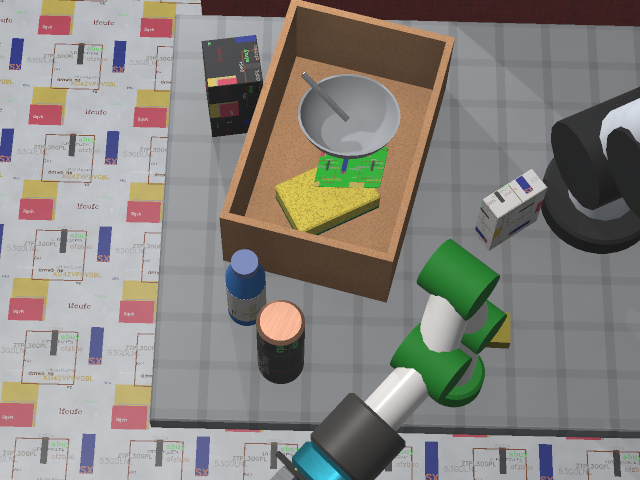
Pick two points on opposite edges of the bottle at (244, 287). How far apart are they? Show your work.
Real size ≈ 4.3 cm
Opposite edges: (226, 287), (265, 287)
Size in the image = 265 - 226 = 39 px
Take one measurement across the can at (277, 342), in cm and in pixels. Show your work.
Real size ≈ 5.1 cm
Opposite edges: (257, 342), (304, 342)
Size in the image = 304 - 257 = 47 px
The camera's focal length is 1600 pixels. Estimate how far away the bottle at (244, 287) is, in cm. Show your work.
Depth = focal length * real size / size in the image = 1600 * 4.3 / 39 = 176.4 cm
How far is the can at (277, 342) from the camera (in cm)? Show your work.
Depth = focal length * real size / size in the image = 1600 * 5.1 / 47 = 173.6 cm
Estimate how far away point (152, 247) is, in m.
2.77
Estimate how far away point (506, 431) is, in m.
1.83
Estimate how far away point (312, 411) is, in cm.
182.6
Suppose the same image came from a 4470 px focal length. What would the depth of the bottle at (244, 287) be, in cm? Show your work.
Depth = focal length * real size / size in the image = 4470 * 4.3 / 39 = 492.8 cm
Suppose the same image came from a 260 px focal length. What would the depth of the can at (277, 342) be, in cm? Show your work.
Depth = focal length * real size / size in the image = 260 * 5.1 / 47 = 28.2 cm
